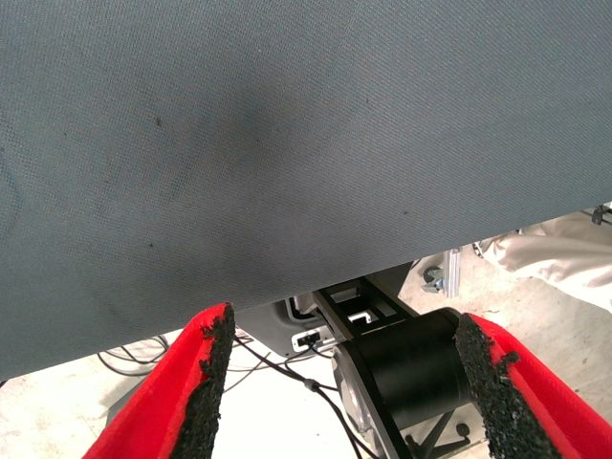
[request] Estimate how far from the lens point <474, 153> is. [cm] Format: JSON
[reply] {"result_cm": 16.6}
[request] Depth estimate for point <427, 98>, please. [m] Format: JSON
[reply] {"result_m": 0.148}
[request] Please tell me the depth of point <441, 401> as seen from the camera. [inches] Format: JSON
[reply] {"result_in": 17.4}
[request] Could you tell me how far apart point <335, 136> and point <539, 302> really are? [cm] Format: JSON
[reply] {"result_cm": 183.5}
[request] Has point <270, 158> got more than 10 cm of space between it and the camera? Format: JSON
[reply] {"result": true}
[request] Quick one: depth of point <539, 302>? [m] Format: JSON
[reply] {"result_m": 1.640}
